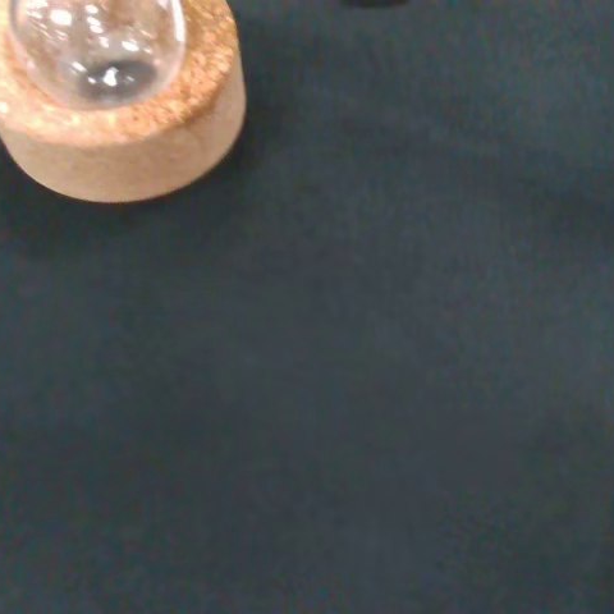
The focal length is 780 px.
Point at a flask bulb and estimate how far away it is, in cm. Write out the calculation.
Position in the image: (99, 44)
Endpoints: (22, 55), (183, 55)
Size in the image = 183 - 22 = 161 px
Actual size ≈ 4.4 cm
Depth = focal length * actual size / size in the image = 780 * 4.4 / 161 = 21.3 cm
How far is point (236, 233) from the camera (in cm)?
24.3
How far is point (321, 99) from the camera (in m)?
0.269
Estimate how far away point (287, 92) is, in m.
0.269
